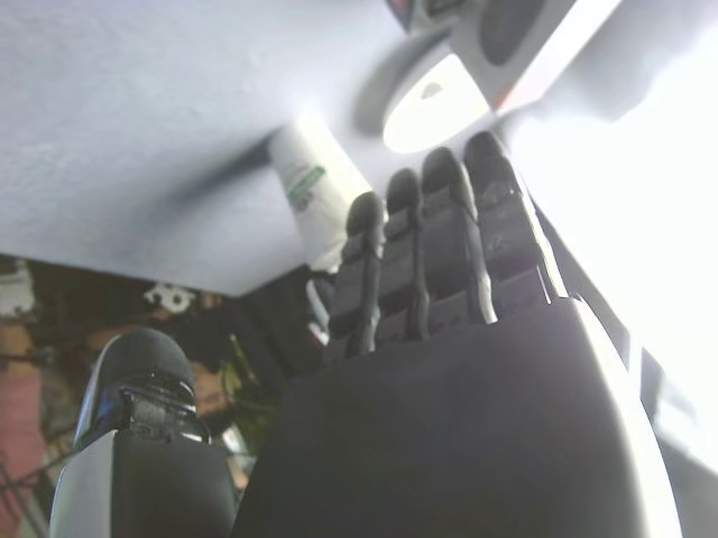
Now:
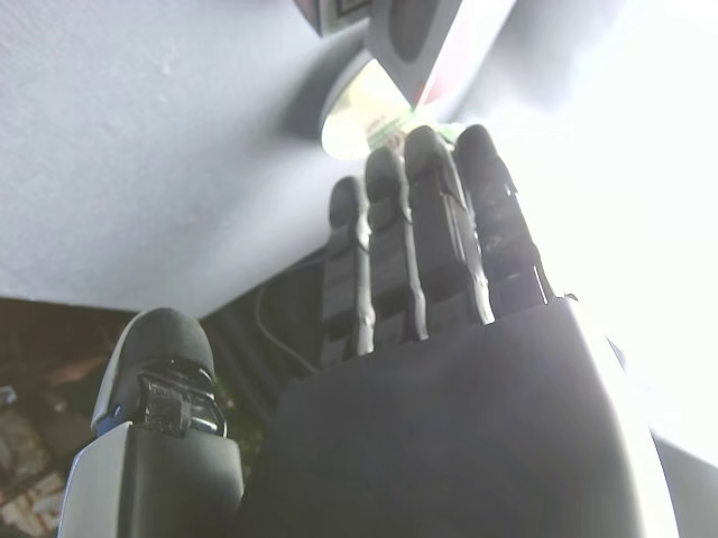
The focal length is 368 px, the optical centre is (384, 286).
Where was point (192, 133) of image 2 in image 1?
[267, 123]
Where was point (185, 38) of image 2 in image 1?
[279, 29]
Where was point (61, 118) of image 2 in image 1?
[153, 101]
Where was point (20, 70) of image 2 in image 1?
[126, 53]
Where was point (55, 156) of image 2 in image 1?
[142, 137]
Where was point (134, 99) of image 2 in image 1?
[221, 86]
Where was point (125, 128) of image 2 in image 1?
[208, 114]
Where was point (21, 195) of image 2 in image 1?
[105, 173]
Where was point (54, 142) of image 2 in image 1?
[143, 124]
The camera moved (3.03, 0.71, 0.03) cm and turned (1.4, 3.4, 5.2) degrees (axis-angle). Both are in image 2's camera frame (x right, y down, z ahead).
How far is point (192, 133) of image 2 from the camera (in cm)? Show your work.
Match in image 1: (267, 123)
Lens distortion: small
Without the rotation = (267, 123) rotated by (-1.4, -3.4, -5.2) degrees = (230, 143)
Parallax in x = 230 - 192 = 38 px
Pixels from centre = 230 - 384 = -154 px
Depth = (focal length × move right - pixels from centre × move ahead) / parallax = (368 × 3.03 - (-154) × 0.03) / 38 = (1115.04 - (-4.62)) / 38 = 1119.66 / 38 = 29.5 cm
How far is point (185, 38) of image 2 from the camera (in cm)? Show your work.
Match in image 1: (279, 29)
Lens distortion: small
Without the rotation = (279, 29) rotated by (-1.4, -3.4, -5.2) degrees = (234, 49)
Parallax in x = 234 - 185 = 49 px
Pixels from centre = 234 - 384 = -150 px
Depth = (focal length × move right - pixels from centre × move ahead) / parallax = (368 × 3.03 - (-150) × 0.03) / 49 = (1115.04 - (-4.5)) / 49 = 1119.54 / 49 = 22.8 cm
